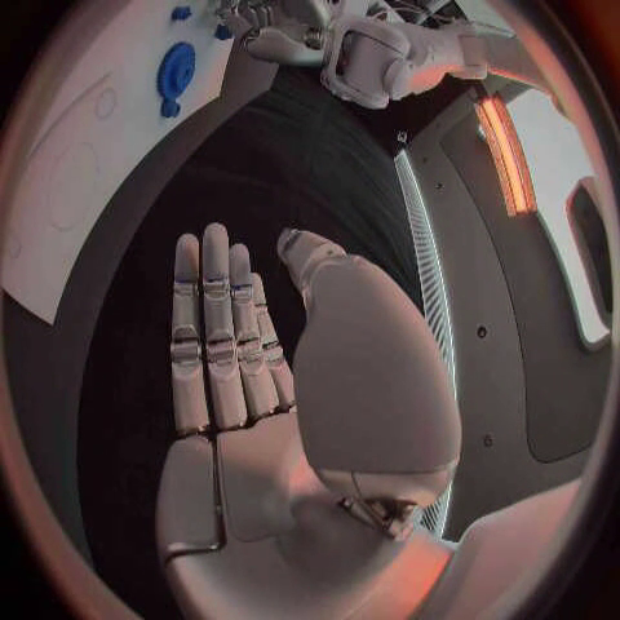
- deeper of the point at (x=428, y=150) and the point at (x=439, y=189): The point at (x=428, y=150).
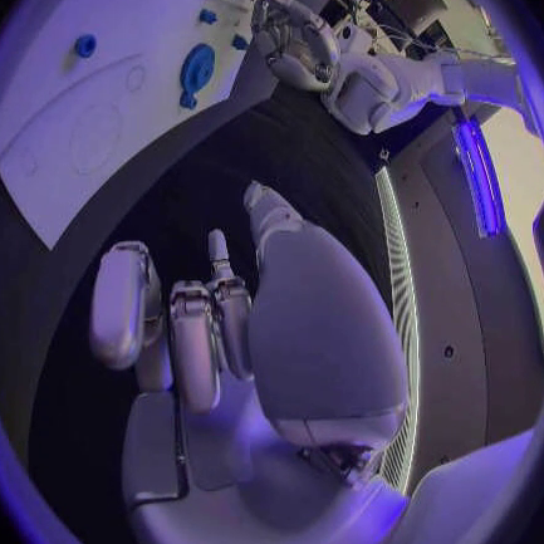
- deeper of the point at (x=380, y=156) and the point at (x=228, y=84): The point at (x=380, y=156).
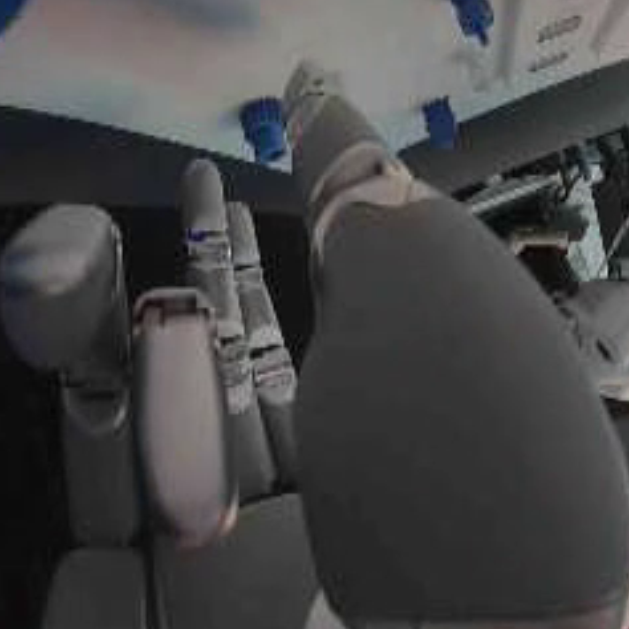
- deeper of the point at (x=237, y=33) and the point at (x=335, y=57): The point at (x=335, y=57).
